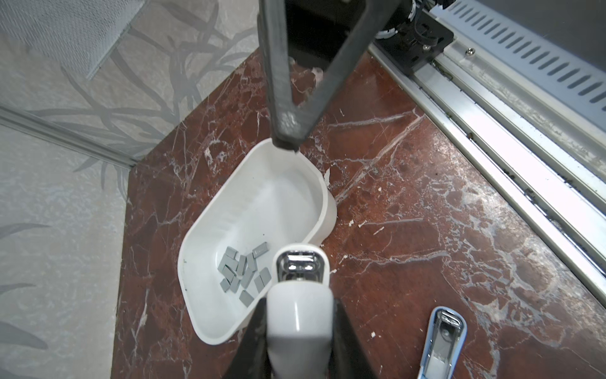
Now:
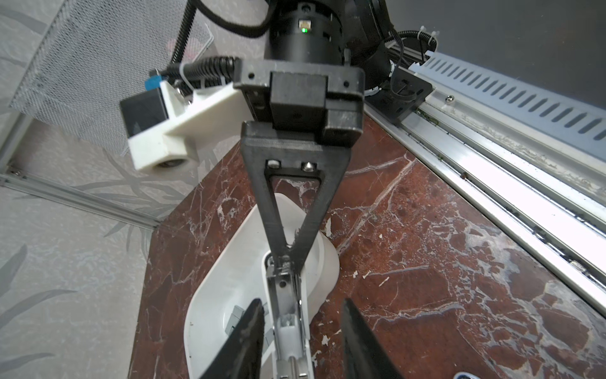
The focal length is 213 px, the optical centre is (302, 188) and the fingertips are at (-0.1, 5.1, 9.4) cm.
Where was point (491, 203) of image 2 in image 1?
[491, 165]
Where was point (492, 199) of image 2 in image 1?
[492, 161]
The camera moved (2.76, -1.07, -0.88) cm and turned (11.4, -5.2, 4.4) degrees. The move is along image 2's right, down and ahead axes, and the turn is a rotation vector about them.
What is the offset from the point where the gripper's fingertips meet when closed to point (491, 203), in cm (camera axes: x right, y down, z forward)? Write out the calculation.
In image 1: (491, 165)
Lens distortion: small
Corrected for the turn = (491, 165) rotated by (-11.4, 5.2, -4.4) degrees = (526, 191)
Shift in x = 526 − 491 = 35 px
Pixels from centre = 526 − 302 = 224 px
Depth = (focal length × move right − pixels from centre × move ahead) ÷ shift = (213 × 2.76 − 224 × (-0.88)) ÷ 35 = (587.88 − (-197.12)) ÷ 35 = 785 ÷ 35 = 22.4 cm
Right of the camera = (x − centre x) × depth ÷ focal length = (491 − 302) × 22.4 ÷ 213 = 19.9 cm
Down from the camera = (y − centre y) × depth ÷ focal length = (203 − 188) × 22.4 ÷ 213 = 1.6 cm
Offset = (right, down, depth) − fingertips = (19.9, 1.6, 22.4) − (-0.1, 5.1, 9.4) = (20.0, -3.5, 13.0) cm
If I closed now, would that point be between the fingertips? no
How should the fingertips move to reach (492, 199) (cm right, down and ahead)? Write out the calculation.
In image 1: (492, 161)
Lens distortion: small
Corrected for the turn = (492, 161) rotated by (-11.4, 5.2, -4.4) degrees = (526, 187)
Shift in x = 526 − 492 = 34 px
Pixels from centre = 526 − 302 = 224 px
Depth = (focal length × move right − pixels from centre × move ahead) ÷ shift = (213 × 2.76 − 224 × (-0.88)) ÷ 34 = (587.88 − (-197.12)) ÷ 34 = 785 ÷ 34 = 23.1 cm
Right of the camera = (x − centre x) × depth ÷ focal length = (492 − 302) × 23.1 ÷ 213 = 20.6 cm
Down from the camera = (y − centre y) × depth ÷ focal length = (199 − 188) × 23.1 ÷ 213 = 1.2 cm
Offset = (right, down, depth) − fingertips = (20.6, 1.2, 23.1) − (-0.1, 5.1, 9.4) = (20.7, -3.9, 13.7) cm
If I closed now, would that point be between the fingertips? no
